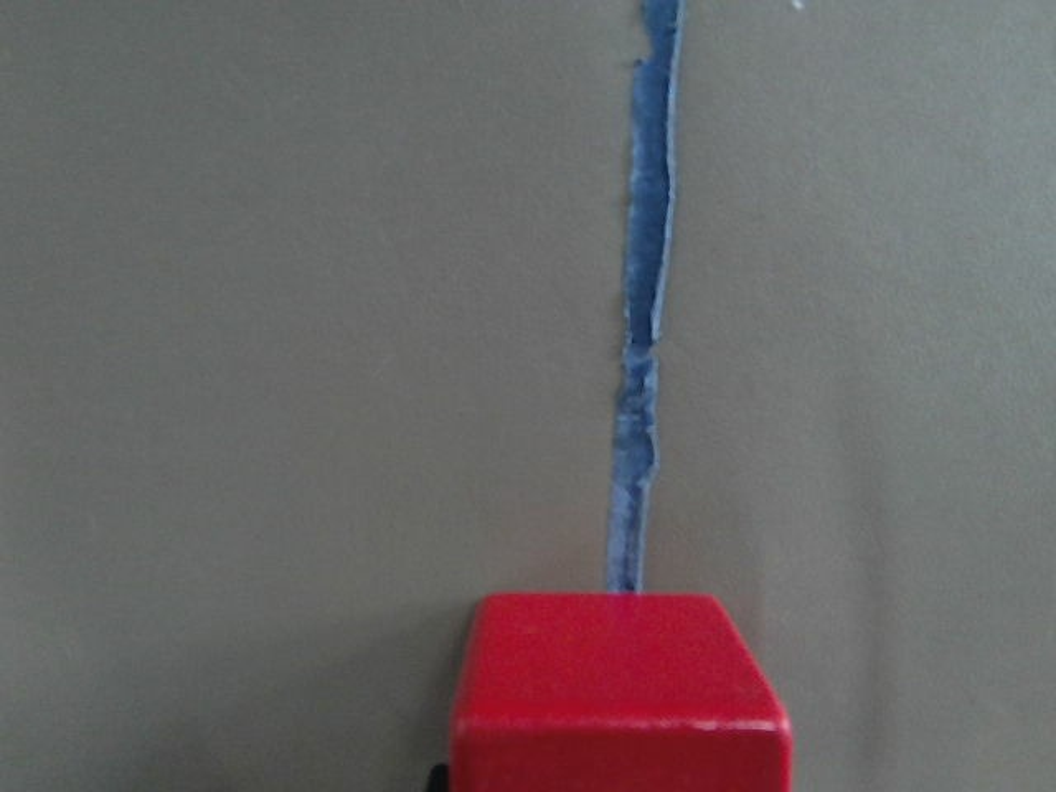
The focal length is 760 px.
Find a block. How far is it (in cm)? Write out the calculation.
Position in the image: (591, 692)
Edges: (457, 693), (774, 693)
Size in the image = 774 − 457 = 317 px
Physical size ≈ 4.6 cm
Depth = focal length × physical size ÷ size in the image = 760 × 4.6 ÷ 317 = 11.0 cm
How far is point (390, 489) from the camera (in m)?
0.156
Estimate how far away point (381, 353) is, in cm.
15.4
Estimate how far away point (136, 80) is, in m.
0.149
